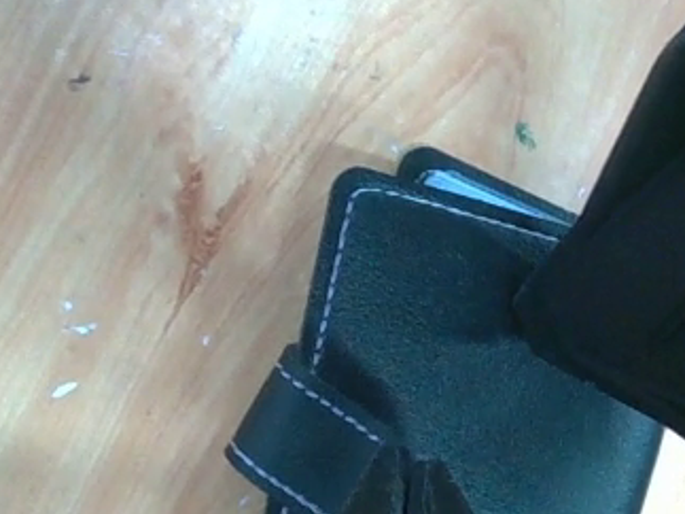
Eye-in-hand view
depth of the surface at (x=276, y=147)
[m]

0.169

Next: the surface at (x=660, y=468) or the surface at (x=45, y=491), which is closer to the camera?

surface at (x=45, y=491)

Camera distance of the surface at (x=546, y=7)? [m]

0.184

How distant is the surface at (x=444, y=483) from the surface at (x=45, y=491)? [m]

0.075

Pick the nearer of the surface at (x=444, y=483) and the surface at (x=177, y=381).

surface at (x=444, y=483)

distance from camera to the surface at (x=39, y=360)? [m]

0.158

